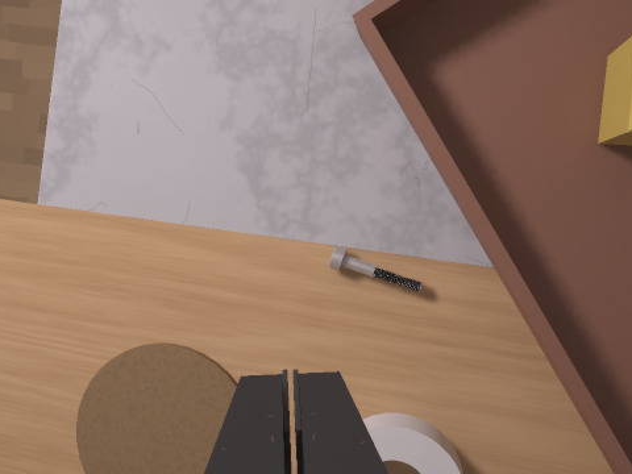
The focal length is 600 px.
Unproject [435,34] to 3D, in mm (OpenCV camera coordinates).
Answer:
(55, -94, 281)

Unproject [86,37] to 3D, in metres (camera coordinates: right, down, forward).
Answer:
(-0.124, -0.107, 0.317)

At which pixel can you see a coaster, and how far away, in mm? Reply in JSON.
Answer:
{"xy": [153, 412], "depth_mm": 312}

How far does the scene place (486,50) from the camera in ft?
0.909

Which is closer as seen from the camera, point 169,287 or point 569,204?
point 569,204

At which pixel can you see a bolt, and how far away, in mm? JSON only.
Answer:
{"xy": [369, 269], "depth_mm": 285}

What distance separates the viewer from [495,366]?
285 mm

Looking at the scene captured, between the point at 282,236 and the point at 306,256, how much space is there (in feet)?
0.053

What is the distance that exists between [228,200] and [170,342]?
0.267 ft

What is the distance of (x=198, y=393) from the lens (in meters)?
0.308

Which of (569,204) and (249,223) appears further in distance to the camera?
(249,223)

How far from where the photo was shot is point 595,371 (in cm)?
27.5

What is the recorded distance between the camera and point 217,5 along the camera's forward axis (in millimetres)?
304

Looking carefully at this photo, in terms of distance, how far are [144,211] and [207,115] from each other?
0.061 meters

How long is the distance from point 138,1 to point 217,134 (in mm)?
83

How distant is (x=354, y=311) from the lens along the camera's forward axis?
296 mm

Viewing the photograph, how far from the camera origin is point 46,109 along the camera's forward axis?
1.172 metres

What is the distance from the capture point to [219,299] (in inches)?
12.11
